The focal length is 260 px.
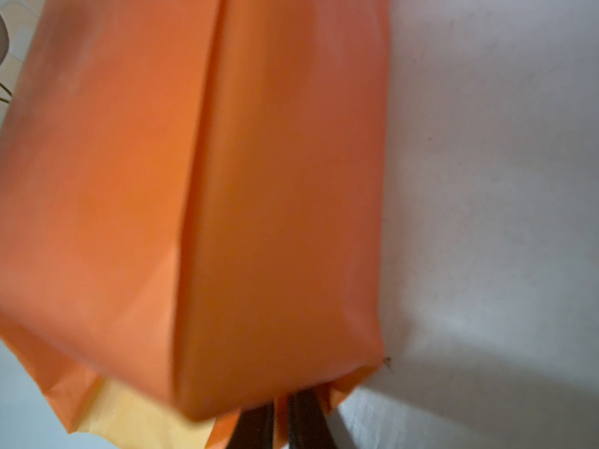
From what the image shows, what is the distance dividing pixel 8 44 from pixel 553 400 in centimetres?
75.1

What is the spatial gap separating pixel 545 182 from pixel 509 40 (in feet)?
0.16

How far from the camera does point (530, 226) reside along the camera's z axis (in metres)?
0.08

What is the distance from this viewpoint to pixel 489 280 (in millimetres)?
79

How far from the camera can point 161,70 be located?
4.9cm

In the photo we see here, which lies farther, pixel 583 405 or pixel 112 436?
pixel 112 436

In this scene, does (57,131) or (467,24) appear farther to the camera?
(467,24)

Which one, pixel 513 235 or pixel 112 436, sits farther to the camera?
pixel 112 436

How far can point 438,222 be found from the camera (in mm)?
89

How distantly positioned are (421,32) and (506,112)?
4.6 centimetres

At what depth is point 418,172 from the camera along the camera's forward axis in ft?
0.31

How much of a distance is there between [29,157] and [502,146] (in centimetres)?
13.4

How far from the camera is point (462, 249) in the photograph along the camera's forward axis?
84mm

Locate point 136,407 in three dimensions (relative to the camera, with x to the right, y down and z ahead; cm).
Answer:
(-8.4, 8.8, 13.0)

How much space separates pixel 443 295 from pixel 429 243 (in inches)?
0.61

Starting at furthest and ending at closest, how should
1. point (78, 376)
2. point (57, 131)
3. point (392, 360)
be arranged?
point (78, 376) → point (392, 360) → point (57, 131)

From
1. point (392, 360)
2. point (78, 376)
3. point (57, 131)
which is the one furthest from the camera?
point (78, 376)

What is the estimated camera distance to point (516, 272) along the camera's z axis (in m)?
0.08

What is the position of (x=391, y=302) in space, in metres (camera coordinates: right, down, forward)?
(0.030, 0.024, 0.091)

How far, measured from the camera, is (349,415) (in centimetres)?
8.8

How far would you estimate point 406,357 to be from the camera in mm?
85

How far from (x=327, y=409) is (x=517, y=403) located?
51 millimetres

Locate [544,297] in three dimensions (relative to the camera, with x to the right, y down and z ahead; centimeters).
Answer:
(6.3, 1.8, 7.3)
